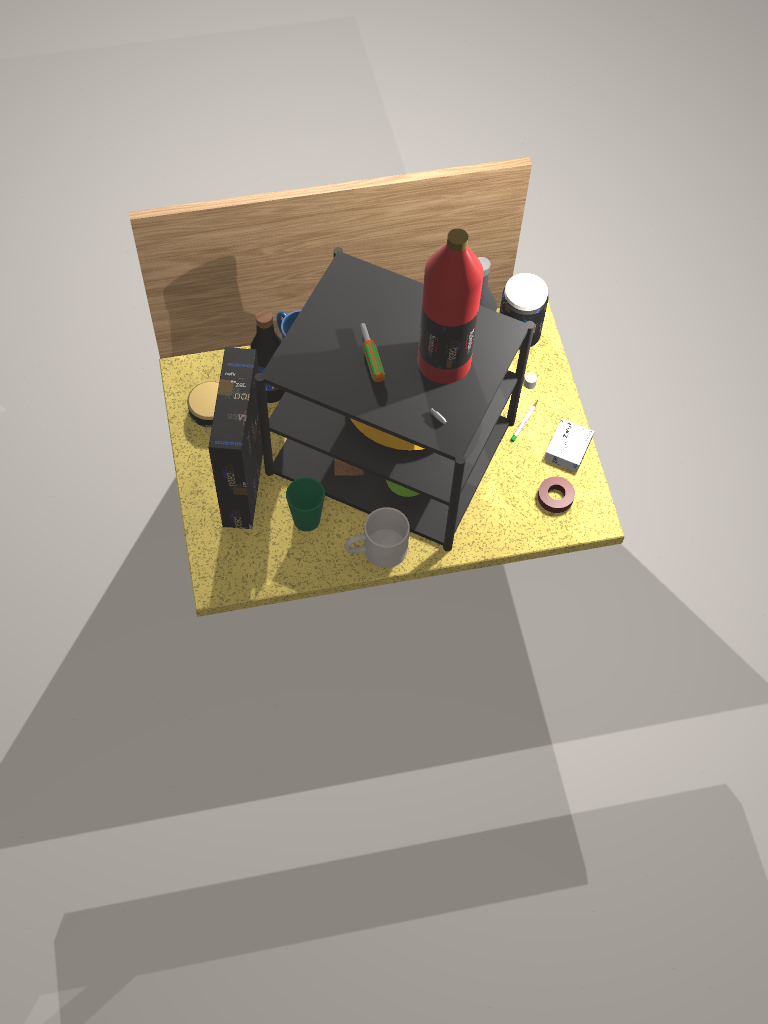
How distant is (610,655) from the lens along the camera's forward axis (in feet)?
10.300

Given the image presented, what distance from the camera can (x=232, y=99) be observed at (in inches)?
156.23

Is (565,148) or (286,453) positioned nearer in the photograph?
(286,453)

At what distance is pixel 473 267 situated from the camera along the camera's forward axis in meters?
1.934

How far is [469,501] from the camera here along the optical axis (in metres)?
2.381

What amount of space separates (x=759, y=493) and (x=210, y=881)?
1.655 metres

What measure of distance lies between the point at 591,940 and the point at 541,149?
226.0 centimetres

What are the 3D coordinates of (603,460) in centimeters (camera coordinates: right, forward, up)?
(56.4, 339.6, 13.2)

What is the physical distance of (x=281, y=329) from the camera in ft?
7.983

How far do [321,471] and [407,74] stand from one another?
6.794 feet

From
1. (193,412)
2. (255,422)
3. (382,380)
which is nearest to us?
(382,380)

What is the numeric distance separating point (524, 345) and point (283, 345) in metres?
0.411

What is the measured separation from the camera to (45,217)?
3.735 meters

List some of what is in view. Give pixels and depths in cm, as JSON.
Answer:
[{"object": "mug", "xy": [383, 538], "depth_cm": 235.0}, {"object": "cup", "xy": [305, 502], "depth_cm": 235.9}]

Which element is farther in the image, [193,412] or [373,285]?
[193,412]

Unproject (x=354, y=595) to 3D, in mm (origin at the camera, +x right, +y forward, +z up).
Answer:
(-71, 3198, -202)

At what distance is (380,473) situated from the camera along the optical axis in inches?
87.97

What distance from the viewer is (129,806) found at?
294.0 cm
